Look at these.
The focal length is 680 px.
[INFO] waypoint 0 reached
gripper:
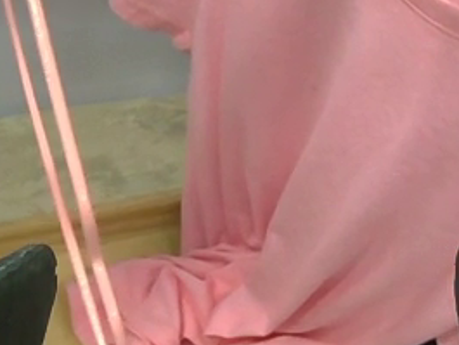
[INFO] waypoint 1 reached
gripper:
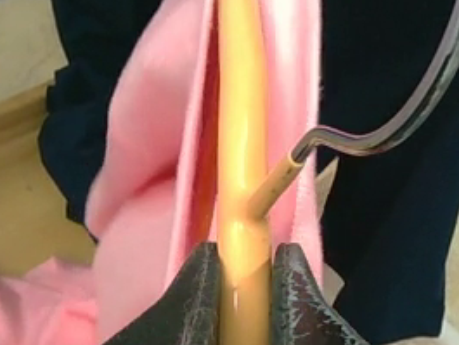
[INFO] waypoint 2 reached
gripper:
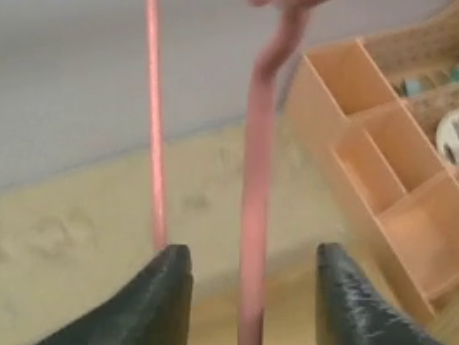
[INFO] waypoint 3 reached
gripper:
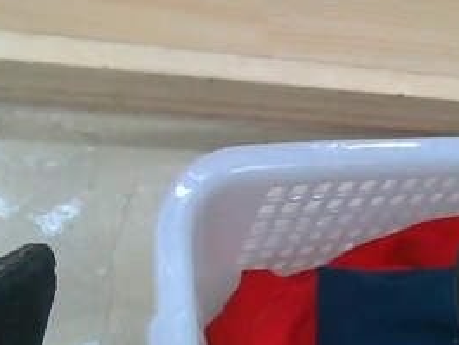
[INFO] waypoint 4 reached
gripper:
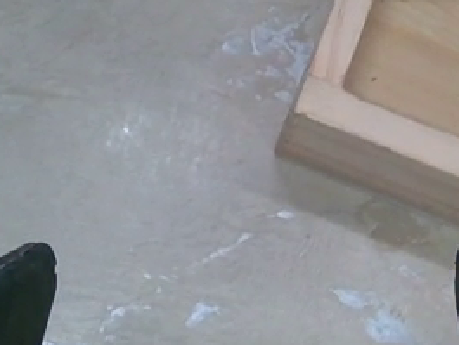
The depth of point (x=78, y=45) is 29.2 centimetres.
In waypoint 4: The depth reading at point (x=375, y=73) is 29.4 centimetres.
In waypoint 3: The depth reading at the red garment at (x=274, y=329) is 28.2 centimetres.
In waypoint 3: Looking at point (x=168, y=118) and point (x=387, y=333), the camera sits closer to point (x=387, y=333).
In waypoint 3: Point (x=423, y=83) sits 36.4 centimetres from the camera.
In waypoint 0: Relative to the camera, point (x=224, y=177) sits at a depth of 56.2 centimetres.
